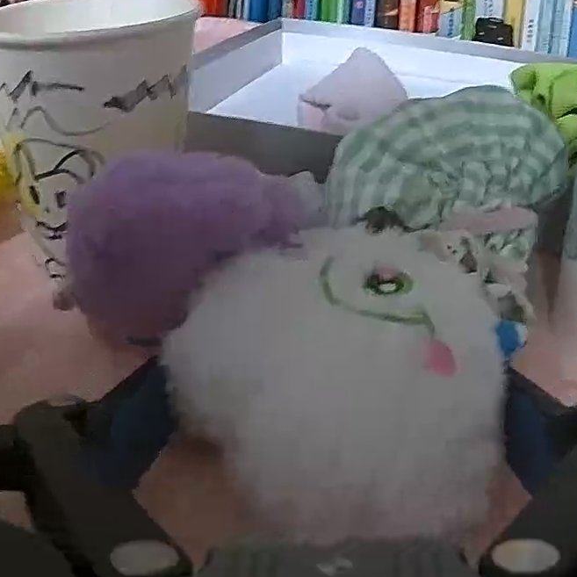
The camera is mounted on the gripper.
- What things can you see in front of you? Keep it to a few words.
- Soft toys, a doodled cup, an open box, books, checked fabric item.
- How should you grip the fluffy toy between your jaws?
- Close gently around its body, since it is soft and squashes easily.
- Is it the white fluffy toy near (345, 356) or the purple plush near (169, 224) that's closer to the camera?
- The white fluffy toy
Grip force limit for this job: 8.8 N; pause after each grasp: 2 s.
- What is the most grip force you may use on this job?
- You may use at most 8.8 N of grip force.
- Ignore everything else; how wide is the purple plush near (169, 224)? Answer in inches.
- Approximately 1.5 inches
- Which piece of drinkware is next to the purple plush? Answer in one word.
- Cup
